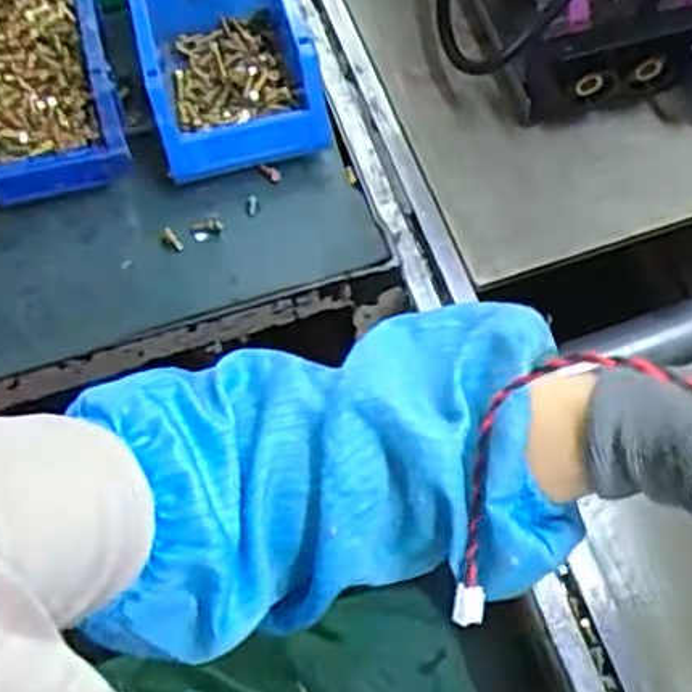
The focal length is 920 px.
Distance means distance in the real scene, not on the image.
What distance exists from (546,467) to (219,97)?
0.397m

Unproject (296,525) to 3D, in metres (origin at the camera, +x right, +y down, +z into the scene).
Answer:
(-0.019, 0.072, 0.387)

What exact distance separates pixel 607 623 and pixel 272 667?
19.0 cm

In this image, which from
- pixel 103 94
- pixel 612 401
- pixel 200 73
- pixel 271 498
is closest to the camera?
pixel 612 401

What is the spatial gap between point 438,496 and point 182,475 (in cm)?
9.7

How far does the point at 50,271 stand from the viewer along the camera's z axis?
0.598 metres

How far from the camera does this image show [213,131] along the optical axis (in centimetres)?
60.5

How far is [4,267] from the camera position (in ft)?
1.961

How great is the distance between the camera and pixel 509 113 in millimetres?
662

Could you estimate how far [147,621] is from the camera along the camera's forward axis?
14.77 inches

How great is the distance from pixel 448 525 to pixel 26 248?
0.363 meters

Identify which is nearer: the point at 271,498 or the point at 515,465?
the point at 515,465

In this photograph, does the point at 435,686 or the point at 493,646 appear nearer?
the point at 435,686

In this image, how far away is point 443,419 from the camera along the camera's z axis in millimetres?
361

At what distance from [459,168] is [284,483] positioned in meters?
0.353

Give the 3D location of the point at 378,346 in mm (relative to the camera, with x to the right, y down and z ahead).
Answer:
(15, 0, 411)

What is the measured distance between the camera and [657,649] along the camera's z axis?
51.4cm

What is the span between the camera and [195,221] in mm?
611

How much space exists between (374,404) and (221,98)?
1.177 ft

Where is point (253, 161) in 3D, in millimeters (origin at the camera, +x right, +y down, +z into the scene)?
(-61, -122, 610)

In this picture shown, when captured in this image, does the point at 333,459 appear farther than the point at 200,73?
No

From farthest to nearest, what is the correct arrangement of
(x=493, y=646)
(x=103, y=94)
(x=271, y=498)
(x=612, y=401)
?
(x=493, y=646) > (x=103, y=94) > (x=271, y=498) > (x=612, y=401)

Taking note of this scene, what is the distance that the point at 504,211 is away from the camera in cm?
64.3
